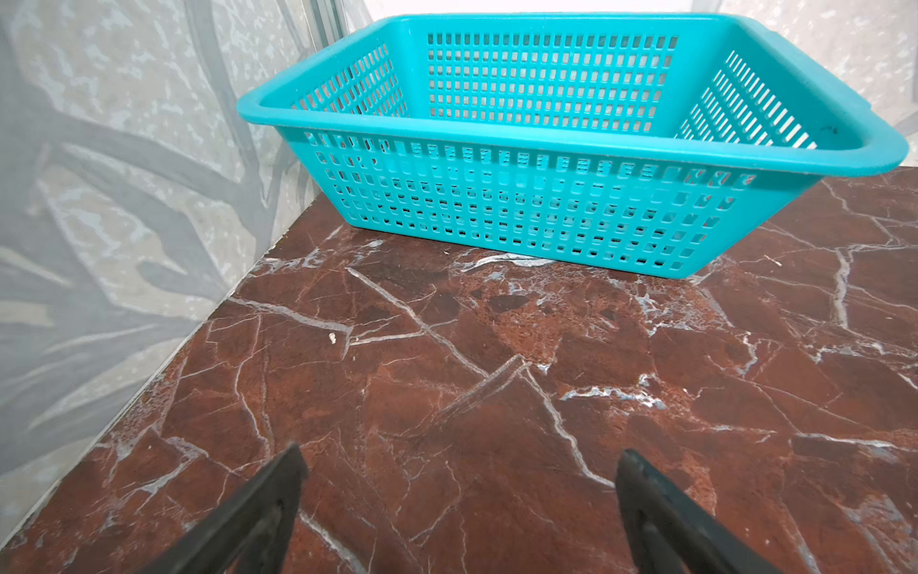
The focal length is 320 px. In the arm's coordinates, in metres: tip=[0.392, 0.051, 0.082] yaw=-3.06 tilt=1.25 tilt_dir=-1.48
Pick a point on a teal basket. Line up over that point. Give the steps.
Teal basket: pixel (607, 140)
Where the gripper would land: (462, 527)
Offset right in the picture ≈ 0.074 m
Offset up in the picture ≈ 0.118 m
Picture right, in the arm's axes = (cos(yaw), sin(yaw)) = (cos(-3.06), sin(-3.06)) = (-0.997, -0.082)
Picture up, in the arm's axes = (-sin(yaw), cos(yaw)) = (0.082, -0.997)
Move = offset right × picture right + offset up × picture up = 0.074 × (-0.997, -0.082) + 0.118 × (0.082, -0.997) = (-0.064, -0.124) m
Target = tip + move = (0.392, 0.051) + (-0.064, -0.124) = (0.328, -0.073) m
Distance to move = √((-0.064)² + (-0.124)²) = 0.140 m
Lined up to begin with (within 0.02 m)? 0.140 ≥ 0.02, so no
